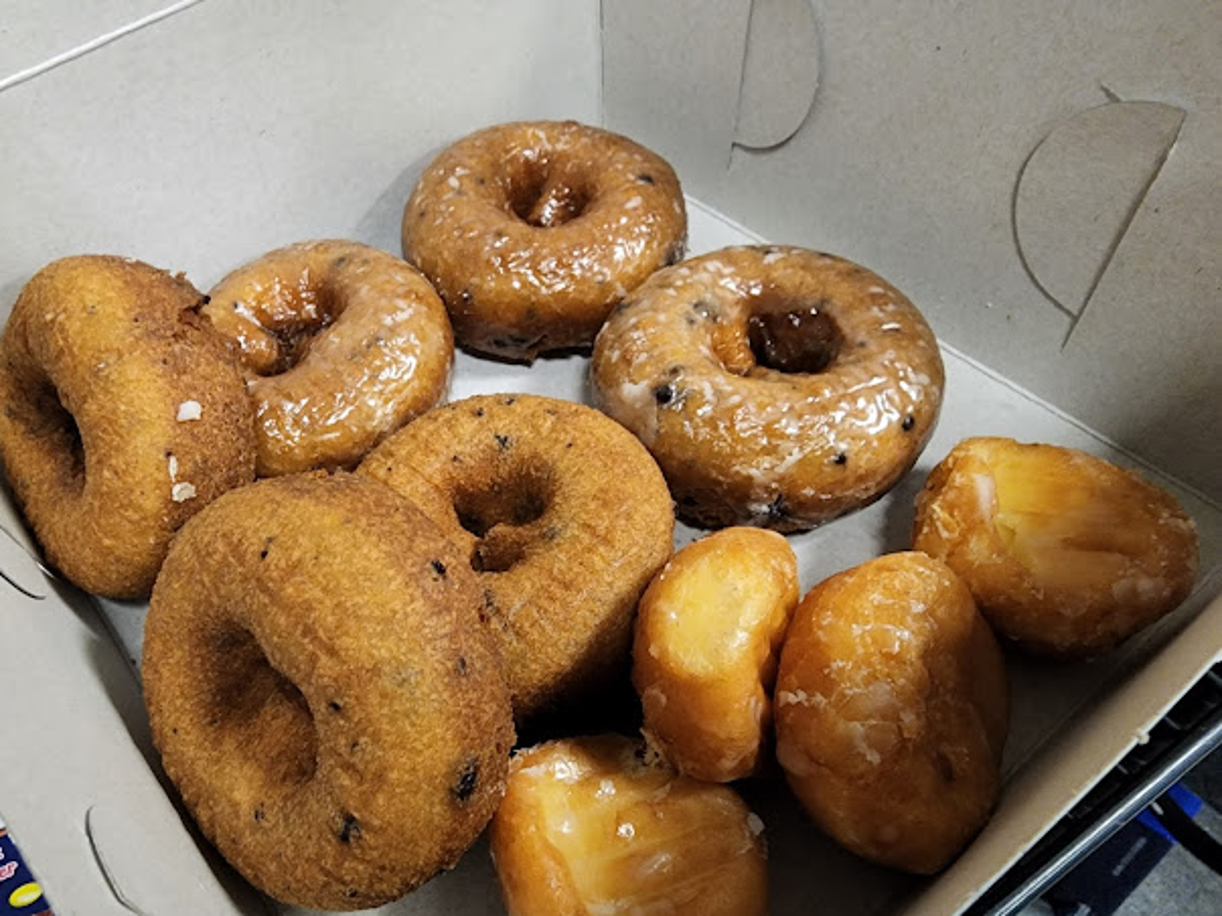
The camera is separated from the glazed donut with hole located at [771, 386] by 32.9 centimetres.
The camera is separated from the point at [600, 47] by 43.2 centimetres.
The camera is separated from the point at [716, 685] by 26.8 centimetres.
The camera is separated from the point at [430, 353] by 35.3 centimetres.
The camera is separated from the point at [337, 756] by 26.0 centimetres.
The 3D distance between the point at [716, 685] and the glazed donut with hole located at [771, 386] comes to 9.0 centimetres.
